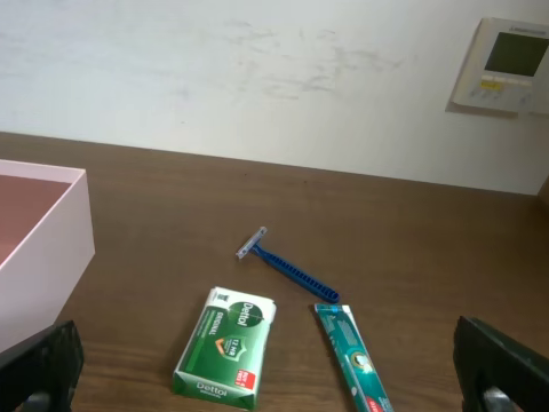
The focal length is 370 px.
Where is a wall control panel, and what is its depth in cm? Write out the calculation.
Location: (515, 63)
Opposite edges: (503, 110), (516, 22)
Apparent size = √((516 - 503)² + (110 - 22)²) = 89 px
True size ≈ 12.7 cm
Distance = focal length · true size / apparent size = 370 · 12.7 / 89 = 52.8 cm
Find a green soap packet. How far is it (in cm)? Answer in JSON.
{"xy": [228, 342], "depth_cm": 27.0}
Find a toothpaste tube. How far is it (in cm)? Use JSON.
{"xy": [355, 361], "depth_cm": 28.4}
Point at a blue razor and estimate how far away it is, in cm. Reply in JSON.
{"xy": [285, 266], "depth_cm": 38.4}
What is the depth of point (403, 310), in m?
0.365
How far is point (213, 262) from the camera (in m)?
0.387
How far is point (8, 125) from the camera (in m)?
0.592
